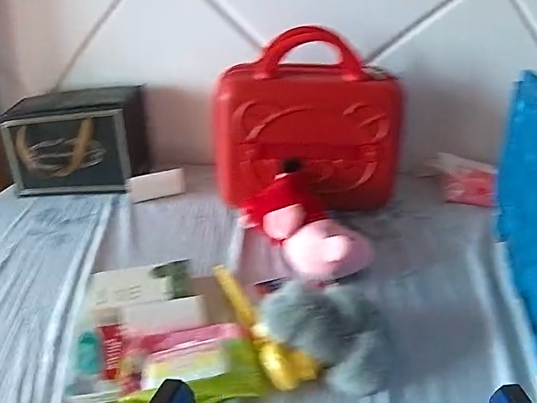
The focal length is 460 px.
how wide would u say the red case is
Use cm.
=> 27.9 cm
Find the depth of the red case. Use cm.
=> 64.3 cm
